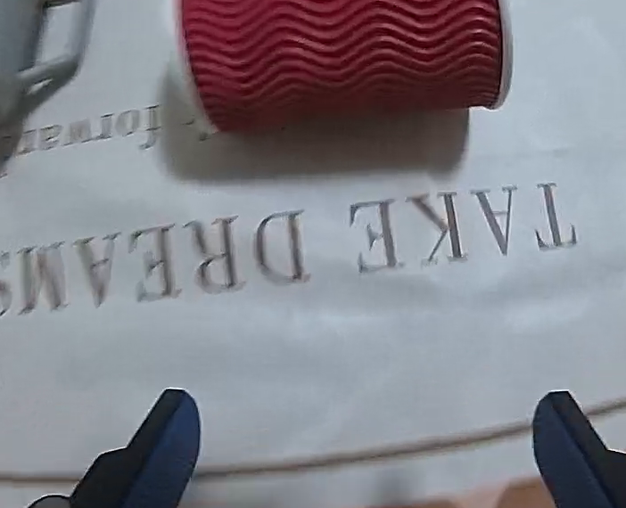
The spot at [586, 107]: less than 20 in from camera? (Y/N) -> Y
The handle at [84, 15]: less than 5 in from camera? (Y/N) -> N
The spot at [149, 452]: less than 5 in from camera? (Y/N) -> Y
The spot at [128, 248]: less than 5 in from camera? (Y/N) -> N
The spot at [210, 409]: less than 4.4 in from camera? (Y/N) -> N
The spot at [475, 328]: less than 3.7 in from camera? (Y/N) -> N
